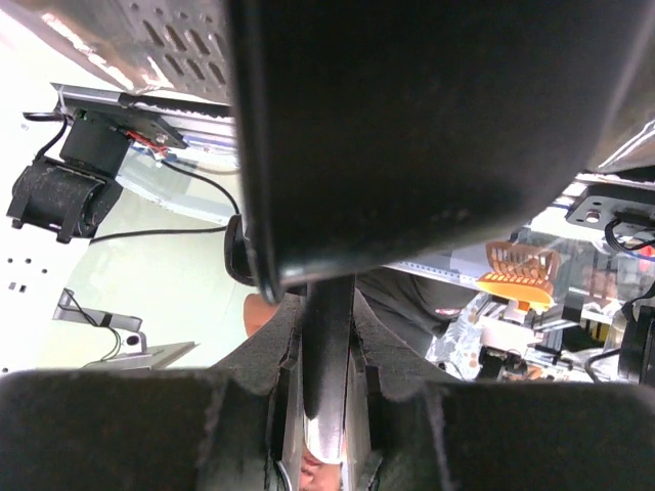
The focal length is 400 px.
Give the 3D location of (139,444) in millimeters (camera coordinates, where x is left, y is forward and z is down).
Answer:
(15, 31, 16)

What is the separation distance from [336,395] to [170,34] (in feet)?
0.471

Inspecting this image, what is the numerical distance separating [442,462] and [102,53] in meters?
0.190

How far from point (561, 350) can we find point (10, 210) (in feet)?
6.365

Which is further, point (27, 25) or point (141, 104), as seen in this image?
point (141, 104)

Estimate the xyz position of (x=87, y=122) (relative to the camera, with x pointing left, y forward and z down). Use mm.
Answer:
(278, 453, -141)

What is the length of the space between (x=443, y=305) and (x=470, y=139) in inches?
39.34

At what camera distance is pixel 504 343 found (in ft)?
2.951

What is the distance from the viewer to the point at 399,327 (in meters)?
1.095

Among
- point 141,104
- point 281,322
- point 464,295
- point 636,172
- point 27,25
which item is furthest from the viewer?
point 464,295

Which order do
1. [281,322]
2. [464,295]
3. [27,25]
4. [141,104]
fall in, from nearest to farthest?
1. [281,322]
2. [27,25]
3. [141,104]
4. [464,295]

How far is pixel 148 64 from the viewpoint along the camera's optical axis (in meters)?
0.169

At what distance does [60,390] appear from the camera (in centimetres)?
3.3

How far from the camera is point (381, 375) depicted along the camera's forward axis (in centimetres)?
6.9

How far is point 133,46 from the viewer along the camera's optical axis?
16.0 cm

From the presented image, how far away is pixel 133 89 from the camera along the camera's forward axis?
18.2cm

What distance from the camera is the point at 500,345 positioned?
0.910 m

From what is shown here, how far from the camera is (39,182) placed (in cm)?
41.9

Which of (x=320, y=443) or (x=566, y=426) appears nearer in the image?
(x=566, y=426)

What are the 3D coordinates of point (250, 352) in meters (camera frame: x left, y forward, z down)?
(0.017, 0.083, 0.022)

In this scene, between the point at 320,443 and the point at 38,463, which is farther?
the point at 320,443

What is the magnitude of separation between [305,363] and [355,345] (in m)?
0.015

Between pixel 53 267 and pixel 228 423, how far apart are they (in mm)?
487
